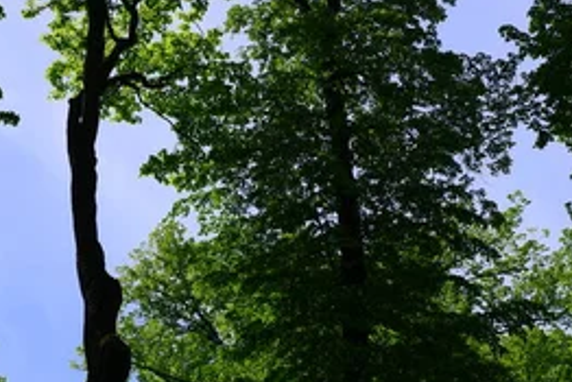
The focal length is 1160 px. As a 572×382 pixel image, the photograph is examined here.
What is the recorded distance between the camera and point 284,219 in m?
19.8

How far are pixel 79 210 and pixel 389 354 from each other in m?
7.88

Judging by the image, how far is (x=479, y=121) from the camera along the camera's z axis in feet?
69.4

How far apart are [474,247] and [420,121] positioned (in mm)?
2635

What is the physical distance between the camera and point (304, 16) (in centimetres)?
1999

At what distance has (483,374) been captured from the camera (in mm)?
19545

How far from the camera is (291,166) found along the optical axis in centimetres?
1992

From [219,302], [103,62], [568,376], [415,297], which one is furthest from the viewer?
[568,376]

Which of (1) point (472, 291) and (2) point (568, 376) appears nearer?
(1) point (472, 291)

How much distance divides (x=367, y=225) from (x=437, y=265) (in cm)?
140

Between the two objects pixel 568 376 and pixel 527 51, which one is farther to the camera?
pixel 568 376

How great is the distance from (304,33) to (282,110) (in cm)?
139

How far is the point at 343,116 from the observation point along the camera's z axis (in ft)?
66.6

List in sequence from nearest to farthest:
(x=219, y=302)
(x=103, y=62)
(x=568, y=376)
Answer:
(x=103, y=62)
(x=219, y=302)
(x=568, y=376)

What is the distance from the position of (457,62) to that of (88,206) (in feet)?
32.7

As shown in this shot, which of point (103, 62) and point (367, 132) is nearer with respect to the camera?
point (103, 62)

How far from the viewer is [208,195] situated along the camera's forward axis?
21.5 metres

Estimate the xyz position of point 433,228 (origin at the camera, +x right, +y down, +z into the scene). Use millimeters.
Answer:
(2597, 652, 20510)

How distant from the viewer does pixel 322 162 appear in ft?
65.1

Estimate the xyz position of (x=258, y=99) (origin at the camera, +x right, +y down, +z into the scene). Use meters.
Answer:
(-0.47, -1.58, 19.96)

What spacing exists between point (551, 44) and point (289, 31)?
4449mm

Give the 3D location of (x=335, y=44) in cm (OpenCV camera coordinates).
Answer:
(84, -251, 1990)

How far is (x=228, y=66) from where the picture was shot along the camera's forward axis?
62.5 feet
